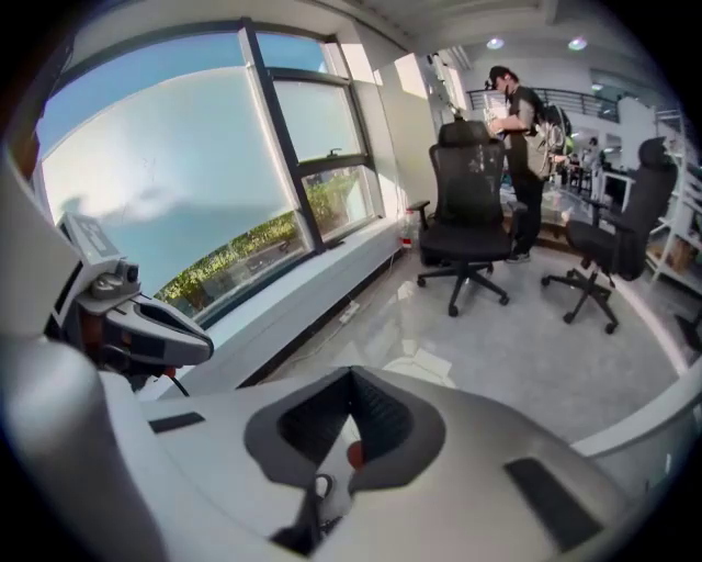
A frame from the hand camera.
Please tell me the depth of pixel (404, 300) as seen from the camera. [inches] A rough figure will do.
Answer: 46
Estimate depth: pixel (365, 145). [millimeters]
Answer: 1331
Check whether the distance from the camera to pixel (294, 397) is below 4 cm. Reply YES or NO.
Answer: NO
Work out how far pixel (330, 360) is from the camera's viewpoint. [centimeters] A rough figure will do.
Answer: 92
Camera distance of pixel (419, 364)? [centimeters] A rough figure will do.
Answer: 75
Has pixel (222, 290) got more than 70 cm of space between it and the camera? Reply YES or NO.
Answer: YES
